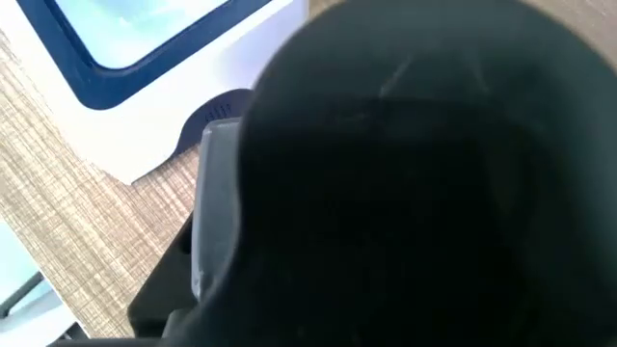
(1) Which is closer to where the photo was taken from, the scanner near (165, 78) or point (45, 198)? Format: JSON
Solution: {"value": "scanner near (165, 78)"}
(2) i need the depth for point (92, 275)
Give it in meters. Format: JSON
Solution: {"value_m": 0.152}
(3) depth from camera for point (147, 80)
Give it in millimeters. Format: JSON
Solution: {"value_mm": 115}
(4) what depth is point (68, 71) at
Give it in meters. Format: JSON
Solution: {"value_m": 0.114}
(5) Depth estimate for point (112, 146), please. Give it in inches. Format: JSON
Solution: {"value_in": 5.1}
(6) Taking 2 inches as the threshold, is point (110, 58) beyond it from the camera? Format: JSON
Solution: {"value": true}
